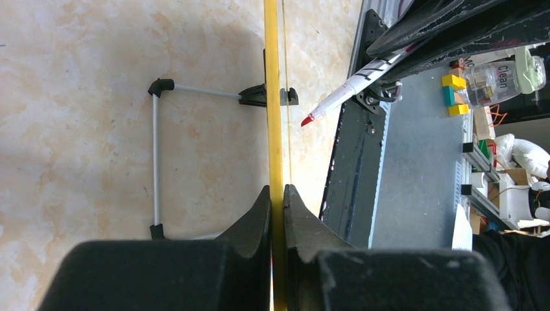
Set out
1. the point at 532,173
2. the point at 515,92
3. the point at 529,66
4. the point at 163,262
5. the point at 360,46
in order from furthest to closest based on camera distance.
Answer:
the point at 532,173 > the point at 515,92 > the point at 529,66 > the point at 360,46 > the point at 163,262

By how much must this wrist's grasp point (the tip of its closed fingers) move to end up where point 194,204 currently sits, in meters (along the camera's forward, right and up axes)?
(0.131, -0.085, -0.030)

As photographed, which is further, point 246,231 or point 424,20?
point 424,20

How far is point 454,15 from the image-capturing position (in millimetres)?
133

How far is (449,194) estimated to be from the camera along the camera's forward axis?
0.69 metres

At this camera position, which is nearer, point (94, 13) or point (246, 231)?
point (246, 231)

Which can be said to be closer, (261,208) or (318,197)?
(261,208)

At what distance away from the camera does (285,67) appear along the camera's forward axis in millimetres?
379

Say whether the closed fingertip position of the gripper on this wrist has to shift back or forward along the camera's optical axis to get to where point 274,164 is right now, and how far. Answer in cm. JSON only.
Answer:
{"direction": "back", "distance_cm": 2.9}

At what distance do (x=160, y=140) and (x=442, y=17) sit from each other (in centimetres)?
23.7

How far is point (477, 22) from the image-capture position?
0.442 ft

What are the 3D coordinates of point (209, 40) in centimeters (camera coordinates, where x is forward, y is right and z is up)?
(30.7, -7.7, 12.7)

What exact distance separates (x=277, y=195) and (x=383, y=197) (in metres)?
0.43

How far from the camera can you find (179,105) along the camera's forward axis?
0.28 meters

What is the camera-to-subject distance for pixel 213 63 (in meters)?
0.31

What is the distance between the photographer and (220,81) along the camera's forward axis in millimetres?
312

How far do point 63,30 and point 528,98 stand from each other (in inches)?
186.59

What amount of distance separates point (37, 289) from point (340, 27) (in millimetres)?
499

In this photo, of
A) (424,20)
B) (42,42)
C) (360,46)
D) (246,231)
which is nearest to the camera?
(246,231)

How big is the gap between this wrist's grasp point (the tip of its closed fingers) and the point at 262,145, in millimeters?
196

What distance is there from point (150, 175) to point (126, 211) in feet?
0.12

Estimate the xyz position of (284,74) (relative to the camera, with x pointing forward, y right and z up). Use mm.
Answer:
(377, 6, 108)

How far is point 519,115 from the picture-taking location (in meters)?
3.60

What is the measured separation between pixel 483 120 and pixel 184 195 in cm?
169.9

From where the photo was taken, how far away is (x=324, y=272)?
1.24 inches

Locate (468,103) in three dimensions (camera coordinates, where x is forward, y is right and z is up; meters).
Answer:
(0.797, 0.543, 0.148)

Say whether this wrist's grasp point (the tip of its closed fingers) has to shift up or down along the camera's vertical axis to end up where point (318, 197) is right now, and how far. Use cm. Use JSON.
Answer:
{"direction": "down", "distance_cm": 4.1}
